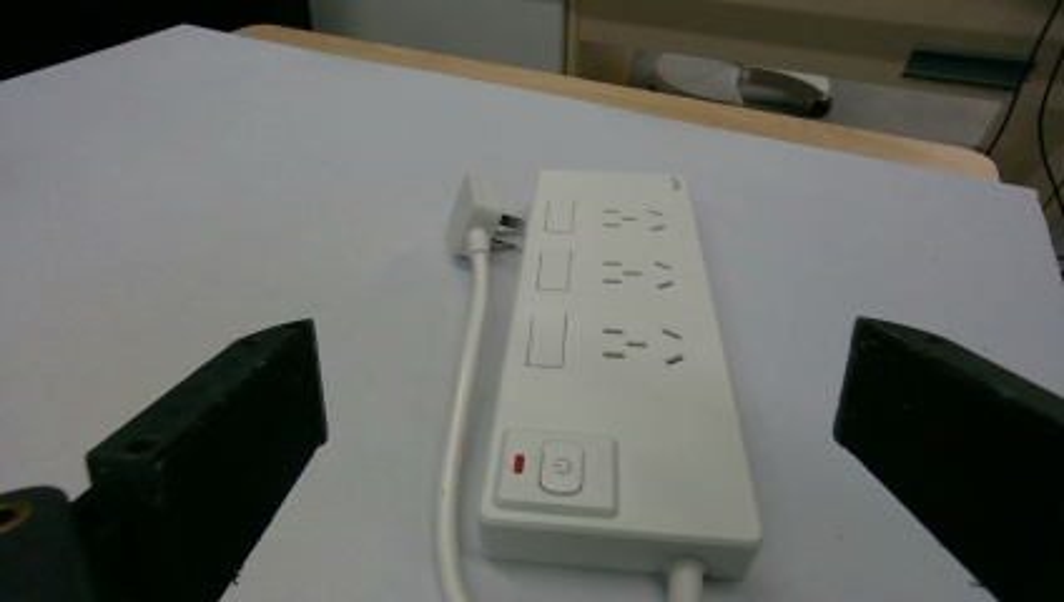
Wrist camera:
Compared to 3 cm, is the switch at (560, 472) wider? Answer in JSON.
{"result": false}
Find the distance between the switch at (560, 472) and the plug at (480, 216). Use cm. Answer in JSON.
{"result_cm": 14}
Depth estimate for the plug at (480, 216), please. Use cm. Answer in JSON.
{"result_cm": 27}
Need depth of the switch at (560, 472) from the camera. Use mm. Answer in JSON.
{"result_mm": 171}
